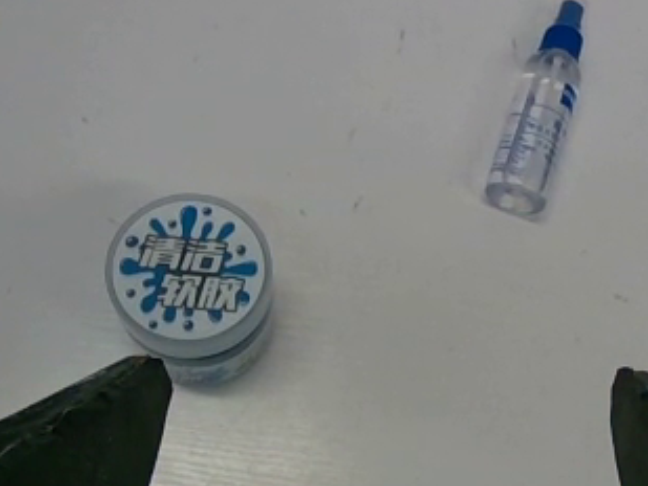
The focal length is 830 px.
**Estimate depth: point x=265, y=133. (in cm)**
Approx. 43.1cm.

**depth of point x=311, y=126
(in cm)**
Approx. 43.4cm.

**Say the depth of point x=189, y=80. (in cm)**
Approx. 44.0cm.

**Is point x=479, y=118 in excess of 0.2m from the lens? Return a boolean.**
True

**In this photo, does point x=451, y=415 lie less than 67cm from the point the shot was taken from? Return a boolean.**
True

